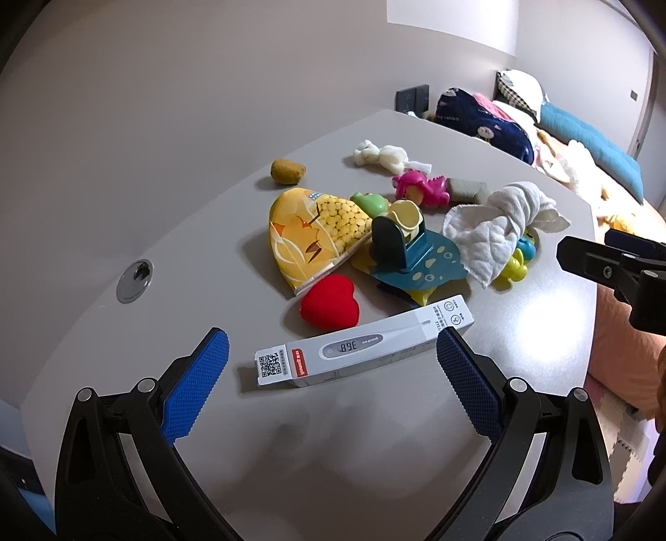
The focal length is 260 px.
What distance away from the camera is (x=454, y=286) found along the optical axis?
0.22 metres

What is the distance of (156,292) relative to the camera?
23.6 cm

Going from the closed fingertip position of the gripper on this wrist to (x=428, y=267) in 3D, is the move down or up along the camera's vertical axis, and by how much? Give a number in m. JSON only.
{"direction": "up", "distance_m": 0.033}

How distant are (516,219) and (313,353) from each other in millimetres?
207

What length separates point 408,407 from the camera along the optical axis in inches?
6.34

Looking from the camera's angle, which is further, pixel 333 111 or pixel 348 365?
pixel 333 111

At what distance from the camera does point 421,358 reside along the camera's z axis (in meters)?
0.18

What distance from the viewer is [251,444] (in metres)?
0.15

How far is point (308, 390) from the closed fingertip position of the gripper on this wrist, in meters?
0.08

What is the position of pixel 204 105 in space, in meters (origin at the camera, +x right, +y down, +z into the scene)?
(-0.157, -0.194, 0.239)

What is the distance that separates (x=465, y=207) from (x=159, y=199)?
13.94 inches

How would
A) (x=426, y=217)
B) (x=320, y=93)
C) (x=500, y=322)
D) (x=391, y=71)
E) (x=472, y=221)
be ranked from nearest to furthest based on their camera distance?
(x=500, y=322) < (x=472, y=221) < (x=426, y=217) < (x=320, y=93) < (x=391, y=71)

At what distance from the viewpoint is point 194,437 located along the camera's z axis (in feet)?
0.49

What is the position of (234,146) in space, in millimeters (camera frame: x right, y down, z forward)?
(-135, -163, 307)

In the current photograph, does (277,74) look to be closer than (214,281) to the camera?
No

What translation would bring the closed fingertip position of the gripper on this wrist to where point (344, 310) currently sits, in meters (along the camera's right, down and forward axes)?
(0.008, -0.001, 0.064)

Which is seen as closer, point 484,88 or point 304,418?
point 304,418

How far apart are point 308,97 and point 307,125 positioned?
0.163ft

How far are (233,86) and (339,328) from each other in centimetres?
31.0

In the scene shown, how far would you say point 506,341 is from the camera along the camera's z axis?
18.1cm

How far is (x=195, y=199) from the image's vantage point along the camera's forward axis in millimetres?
304

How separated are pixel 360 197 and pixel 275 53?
24.4cm

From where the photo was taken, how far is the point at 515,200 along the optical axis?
0.19 m

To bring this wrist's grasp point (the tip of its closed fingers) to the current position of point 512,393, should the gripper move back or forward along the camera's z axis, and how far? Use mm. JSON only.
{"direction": "back", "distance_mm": 71}

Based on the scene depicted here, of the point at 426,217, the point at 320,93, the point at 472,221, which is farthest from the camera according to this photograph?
the point at 320,93

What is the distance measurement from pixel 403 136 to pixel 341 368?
40.4 cm

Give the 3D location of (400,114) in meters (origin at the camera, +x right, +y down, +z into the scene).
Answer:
(0.145, -0.330, 0.478)
